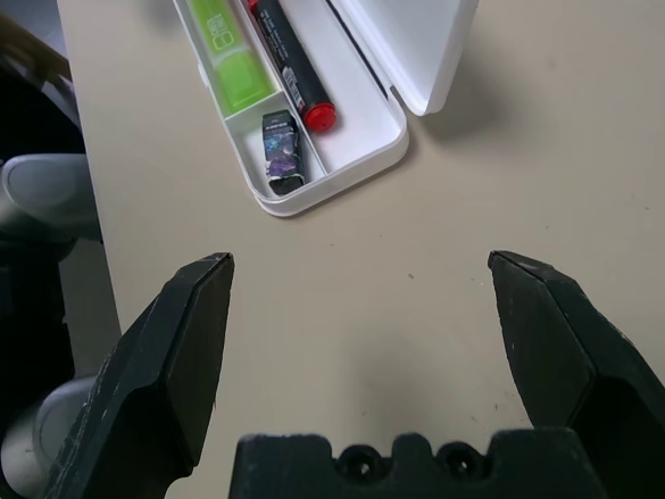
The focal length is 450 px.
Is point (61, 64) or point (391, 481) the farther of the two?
point (61, 64)

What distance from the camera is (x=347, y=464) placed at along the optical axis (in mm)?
62

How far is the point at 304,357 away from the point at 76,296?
33.9cm

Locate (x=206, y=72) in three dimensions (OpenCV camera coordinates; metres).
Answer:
(-0.072, -0.102, 0.253)

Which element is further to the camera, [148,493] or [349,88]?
[349,88]

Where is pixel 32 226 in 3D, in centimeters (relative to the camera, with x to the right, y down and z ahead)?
(-27.9, -2.1, 40.9)

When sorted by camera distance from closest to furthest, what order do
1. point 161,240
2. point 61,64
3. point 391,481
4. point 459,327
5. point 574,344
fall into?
point 391,481 < point 574,344 < point 459,327 < point 161,240 < point 61,64

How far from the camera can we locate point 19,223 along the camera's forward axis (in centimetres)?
40.4

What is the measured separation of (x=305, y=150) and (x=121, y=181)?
4.39 inches

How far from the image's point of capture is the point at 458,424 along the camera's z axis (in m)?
0.183

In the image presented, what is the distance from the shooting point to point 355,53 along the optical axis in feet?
0.810

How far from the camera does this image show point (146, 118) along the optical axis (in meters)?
0.268

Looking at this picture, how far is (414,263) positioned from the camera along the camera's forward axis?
20.9 cm

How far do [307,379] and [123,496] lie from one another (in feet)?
0.441

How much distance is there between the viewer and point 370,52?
9.28 inches

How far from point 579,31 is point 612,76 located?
0.105ft

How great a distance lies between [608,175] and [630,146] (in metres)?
0.018

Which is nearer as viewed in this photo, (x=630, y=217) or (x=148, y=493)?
(x=148, y=493)

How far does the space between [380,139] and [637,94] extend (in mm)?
124

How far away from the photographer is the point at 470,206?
212mm

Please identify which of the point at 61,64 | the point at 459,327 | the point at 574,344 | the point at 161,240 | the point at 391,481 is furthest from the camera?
the point at 61,64

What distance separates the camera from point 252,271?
22.3 cm

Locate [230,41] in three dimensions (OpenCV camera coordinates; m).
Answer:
(-0.059, -0.121, 0.256)
